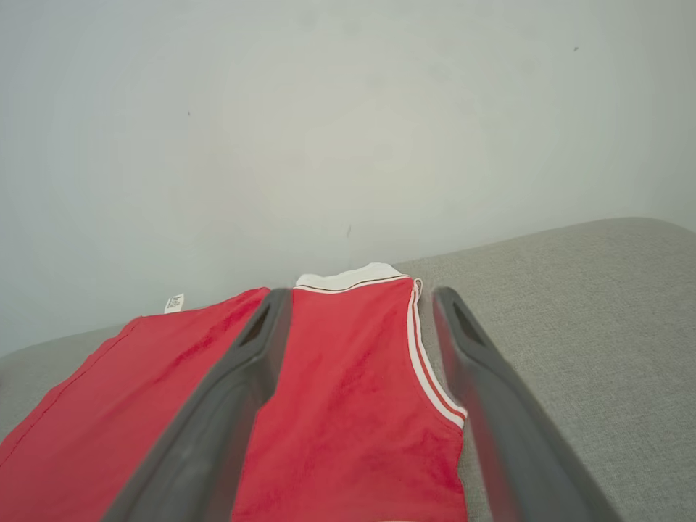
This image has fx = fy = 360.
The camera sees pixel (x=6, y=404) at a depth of 0.410 meters.
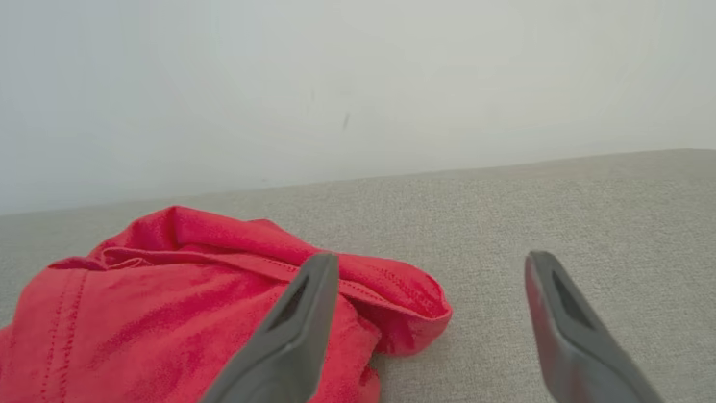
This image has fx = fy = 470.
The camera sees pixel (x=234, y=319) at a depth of 0.190 meters.
